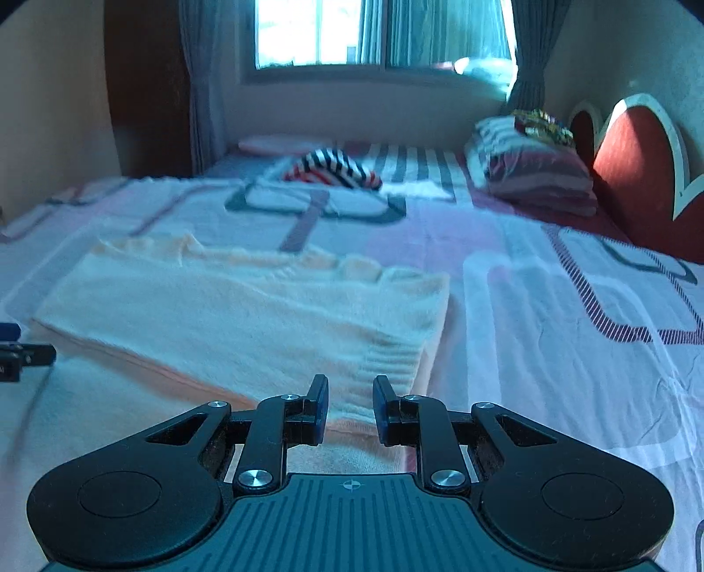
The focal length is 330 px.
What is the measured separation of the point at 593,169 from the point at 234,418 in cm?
179.2

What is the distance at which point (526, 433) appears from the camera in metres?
0.072

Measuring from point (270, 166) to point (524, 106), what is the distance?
1.406m

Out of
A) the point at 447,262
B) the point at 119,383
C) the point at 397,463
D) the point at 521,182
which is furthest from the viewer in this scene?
the point at 521,182

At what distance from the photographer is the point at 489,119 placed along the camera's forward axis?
1.390 meters

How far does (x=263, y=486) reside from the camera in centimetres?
5.4

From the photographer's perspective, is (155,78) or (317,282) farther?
(155,78)

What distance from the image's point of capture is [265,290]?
0.280 metres

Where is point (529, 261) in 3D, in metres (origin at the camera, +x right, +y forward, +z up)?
(0.204, 0.338, 0.049)

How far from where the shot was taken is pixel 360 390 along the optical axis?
0.206m

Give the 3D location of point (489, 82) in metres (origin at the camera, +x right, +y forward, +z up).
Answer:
(0.789, 1.457, 1.278)

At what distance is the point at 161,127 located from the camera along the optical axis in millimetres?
1792

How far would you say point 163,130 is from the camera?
5.917 feet

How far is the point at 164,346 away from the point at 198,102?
79.34 inches

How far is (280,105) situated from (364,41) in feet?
2.118

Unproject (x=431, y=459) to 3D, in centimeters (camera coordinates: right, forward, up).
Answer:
(1.7, 6.4, -3.3)

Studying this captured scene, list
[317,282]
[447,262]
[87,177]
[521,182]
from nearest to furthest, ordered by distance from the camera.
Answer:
[317,282] < [447,262] < [521,182] < [87,177]

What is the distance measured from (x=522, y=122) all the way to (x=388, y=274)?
1.415m

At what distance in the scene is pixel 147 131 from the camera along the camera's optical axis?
1.828 meters

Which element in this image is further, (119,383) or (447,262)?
(447,262)

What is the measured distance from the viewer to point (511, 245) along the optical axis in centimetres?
36.1

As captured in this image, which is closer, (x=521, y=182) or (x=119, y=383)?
(x=119, y=383)

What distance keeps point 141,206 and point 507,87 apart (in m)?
1.938
